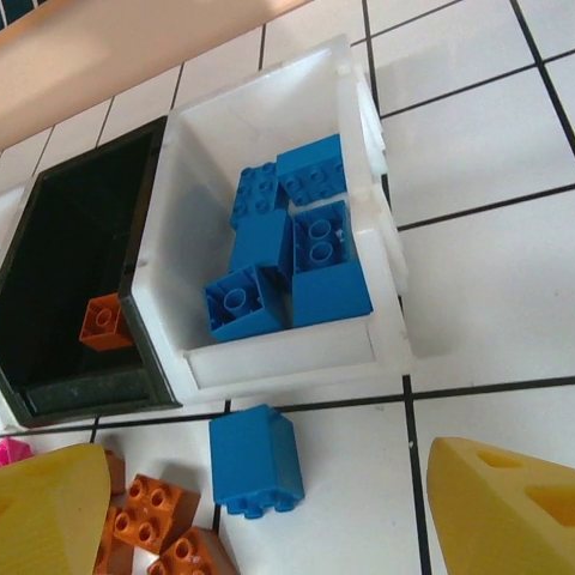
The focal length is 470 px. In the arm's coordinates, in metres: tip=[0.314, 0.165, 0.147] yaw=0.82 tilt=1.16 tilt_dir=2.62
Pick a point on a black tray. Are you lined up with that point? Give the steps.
Black tray: at (70, 389)
Spot straight below the gripper: (420, 555)
Gap right in the picture ≈ -0.172 m
Gap up in the picture ≈ 0.092 m
Picture right, in the arm's axes = (cos(yaw), sin(yaw)) = (cos(0.82), sin(0.82)) = (0.682, 0.731)
Picture up, in the arm's axes = (-sin(yaw), cos(yaw)) = (-0.731, 0.682)
Move = gap right * picture right + gap up * picture up = -0.172 * (0.682, 0.731) + 0.092 * (-0.731, 0.682) = (-0.185, -0.063) m
Target = tip + move = (0.314, 0.165) + (-0.185, -0.063) = (0.129, 0.102) m
Distance to move = sqrt((-0.185)^2 + (-0.063)^2) = 0.195 m
Lined up (within 0.02 m)? 0.195 >= 0.02, so no
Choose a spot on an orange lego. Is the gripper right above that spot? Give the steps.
Orange lego: at (102, 321)
Spot straight below the gripper: (420, 555)
Gap right in the picture ≈ -0.176 m
Gap up in the picture ≈ 0.149 m
Picture right, in the arm's axes = (cos(yaw), sin(yaw)) = (cos(0.82), sin(0.82)) = (0.682, 0.731)
Picture up, in the arm's axes = (-sin(yaw), cos(yaw)) = (-0.731, 0.682)
Move = gap right * picture right + gap up * picture up = -0.176 * (0.682, 0.731) + 0.149 * (-0.731, 0.682) = (-0.229, -0.027) m
Target = tip + move = (0.314, 0.165) + (-0.229, -0.027) = (0.085, 0.138) m
Distance to move = sqrt((-0.229)^2 + (-0.027)^2) = 0.231 m
Lined up (within 0.02 m)? 0.231 >= 0.02, so no
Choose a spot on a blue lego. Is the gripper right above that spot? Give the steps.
Blue lego: at (255, 459)
Spot straight below the gripper: (420, 555)
Gap right in the picture ≈ -0.057 m
Gap up in the picture ≈ 0.038 m
Picture right, in the arm's axes = (cos(yaw), sin(yaw)) = (cos(0.82), sin(0.82)) = (0.682, 0.731)
Picture up, in the arm's axes = (-sin(yaw), cos(yaw)) = (-0.731, 0.682)
Move = gap right * picture right + gap up * picture up = -0.057 * (0.682, 0.731) + 0.038 * (-0.731, 0.682) = (-0.067, -0.016) m
Target = tip + move = (0.314, 0.165) + (-0.067, -0.016) = (0.247, 0.149) m
Distance to move = sqrt((-0.067)^2 + (-0.016)^2) = 0.069 m
Lined up (within 0.02 m)? 0.069 >= 0.02, so no
